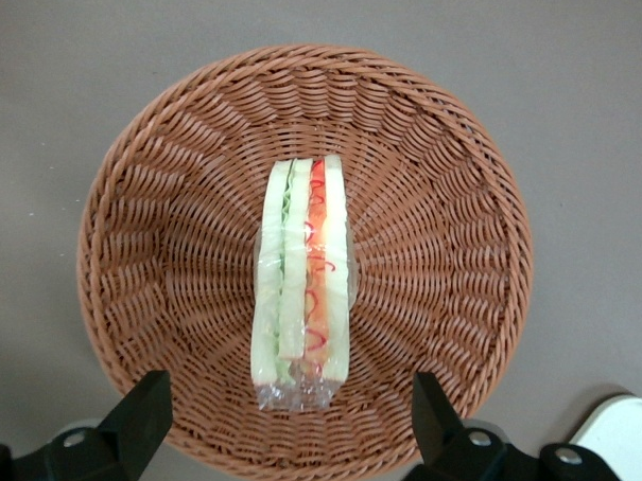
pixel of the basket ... (143, 199)
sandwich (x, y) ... (302, 295)
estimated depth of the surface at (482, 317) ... 11.2 in
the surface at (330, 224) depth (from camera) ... 9.0 in
